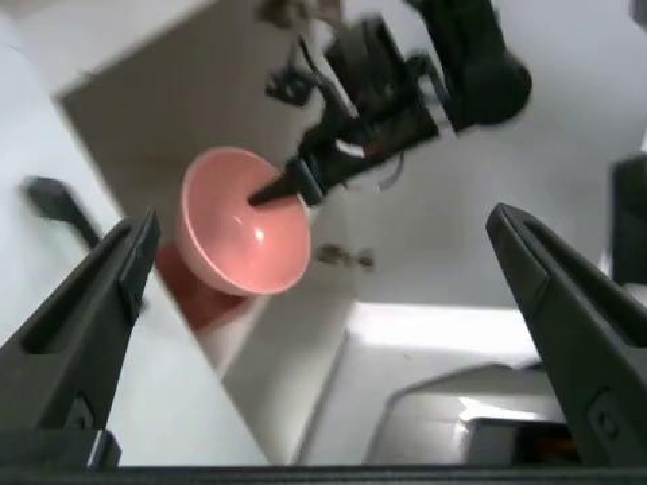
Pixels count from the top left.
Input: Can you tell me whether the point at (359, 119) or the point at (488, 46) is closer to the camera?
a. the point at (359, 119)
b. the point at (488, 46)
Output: b
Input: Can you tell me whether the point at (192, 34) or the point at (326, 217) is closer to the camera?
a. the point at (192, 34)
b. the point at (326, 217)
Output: a
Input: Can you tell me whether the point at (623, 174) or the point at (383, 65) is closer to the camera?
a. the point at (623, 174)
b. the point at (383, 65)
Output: b
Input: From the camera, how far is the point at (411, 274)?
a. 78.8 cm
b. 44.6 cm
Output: a
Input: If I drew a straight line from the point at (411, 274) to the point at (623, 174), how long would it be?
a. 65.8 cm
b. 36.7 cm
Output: b
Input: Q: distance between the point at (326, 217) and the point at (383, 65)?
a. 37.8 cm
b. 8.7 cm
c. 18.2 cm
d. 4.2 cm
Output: a
